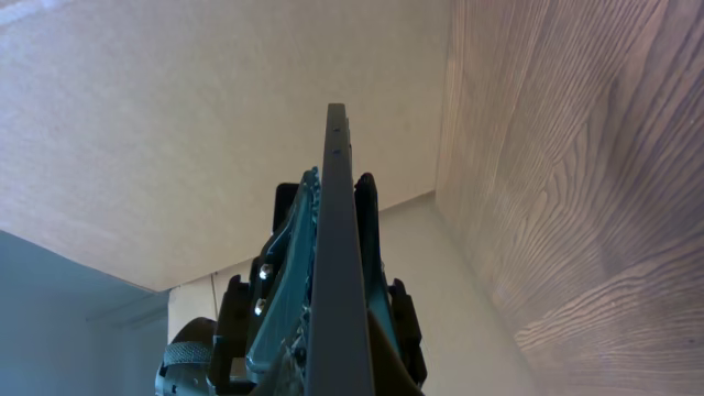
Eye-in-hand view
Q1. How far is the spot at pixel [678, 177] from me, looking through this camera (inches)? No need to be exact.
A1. 11 in

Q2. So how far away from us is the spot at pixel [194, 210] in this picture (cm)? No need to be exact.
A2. 66 cm

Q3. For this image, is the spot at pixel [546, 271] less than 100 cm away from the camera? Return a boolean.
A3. True

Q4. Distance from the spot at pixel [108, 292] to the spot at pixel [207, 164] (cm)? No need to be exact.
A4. 155 cm

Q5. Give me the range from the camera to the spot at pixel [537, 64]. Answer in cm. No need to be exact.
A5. 36 cm

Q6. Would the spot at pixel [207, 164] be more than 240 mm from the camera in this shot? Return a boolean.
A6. True

